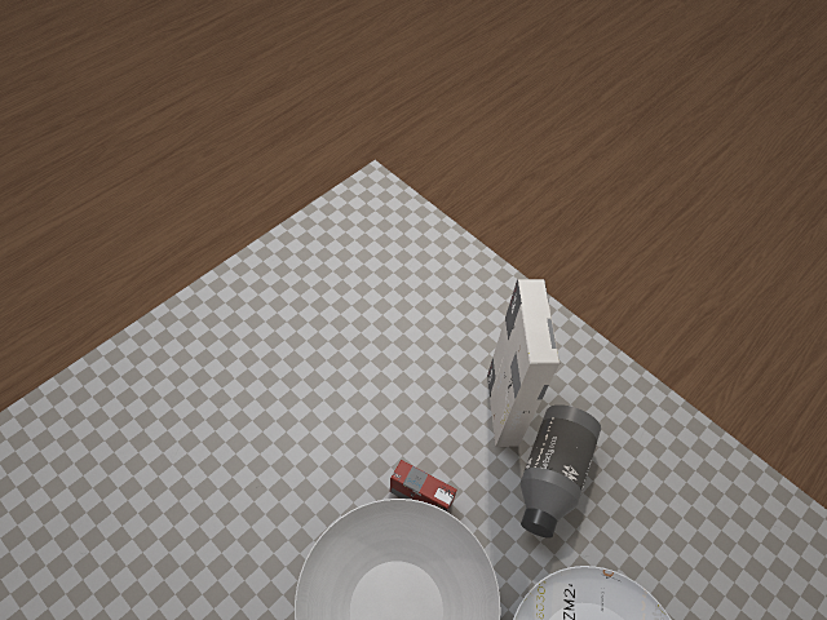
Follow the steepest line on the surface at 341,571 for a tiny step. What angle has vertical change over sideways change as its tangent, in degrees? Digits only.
43
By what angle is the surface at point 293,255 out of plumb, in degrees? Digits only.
90
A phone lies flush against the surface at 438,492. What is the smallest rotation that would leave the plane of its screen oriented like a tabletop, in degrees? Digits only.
1
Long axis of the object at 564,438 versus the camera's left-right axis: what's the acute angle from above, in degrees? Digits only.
66
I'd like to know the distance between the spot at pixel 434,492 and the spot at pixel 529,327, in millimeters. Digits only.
178
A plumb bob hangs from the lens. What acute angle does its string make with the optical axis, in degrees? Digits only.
33
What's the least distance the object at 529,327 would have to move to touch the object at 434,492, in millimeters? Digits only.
72
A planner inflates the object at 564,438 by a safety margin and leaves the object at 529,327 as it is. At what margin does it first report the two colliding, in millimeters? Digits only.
12
